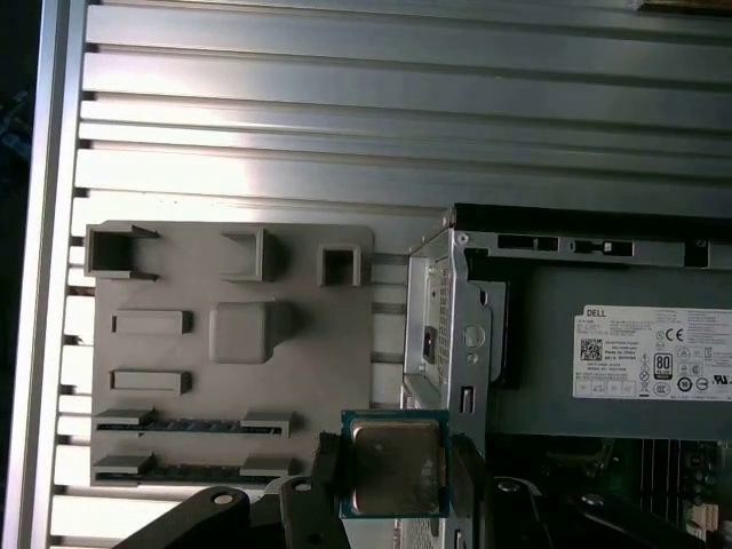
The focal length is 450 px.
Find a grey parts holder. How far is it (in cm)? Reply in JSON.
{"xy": [232, 351], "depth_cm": 21.7}
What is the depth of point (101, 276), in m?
0.318
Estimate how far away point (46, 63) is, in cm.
36.4
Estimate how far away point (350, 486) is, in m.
0.154
